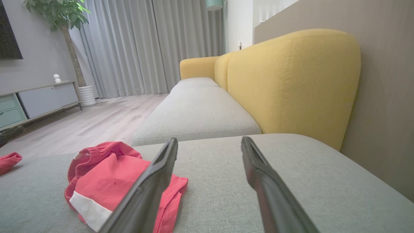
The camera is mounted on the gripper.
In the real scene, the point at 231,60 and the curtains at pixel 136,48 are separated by 285.4 centimeters, point to point.
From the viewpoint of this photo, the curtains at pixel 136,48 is 338.4 centimeters away.
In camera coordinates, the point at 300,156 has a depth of 36.7 centimeters.
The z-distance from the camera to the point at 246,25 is 184.9 centimeters.
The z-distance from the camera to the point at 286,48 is 54.0 centimeters.
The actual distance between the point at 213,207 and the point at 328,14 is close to 91.1 centimeters.
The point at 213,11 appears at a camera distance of 321.7 centimeters.
